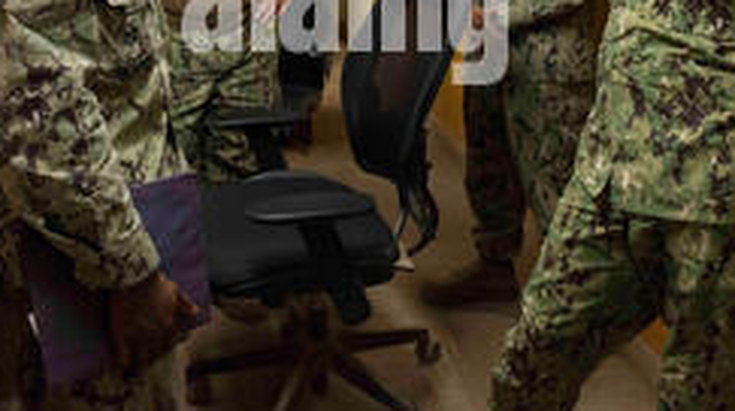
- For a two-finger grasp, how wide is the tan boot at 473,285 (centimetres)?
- 9.5 centimetres
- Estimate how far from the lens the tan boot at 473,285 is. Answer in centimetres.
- 315.3 centimetres
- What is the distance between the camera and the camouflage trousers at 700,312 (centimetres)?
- 188.4 centimetres
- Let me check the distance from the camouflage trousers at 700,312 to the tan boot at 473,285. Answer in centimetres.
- 130.5 centimetres
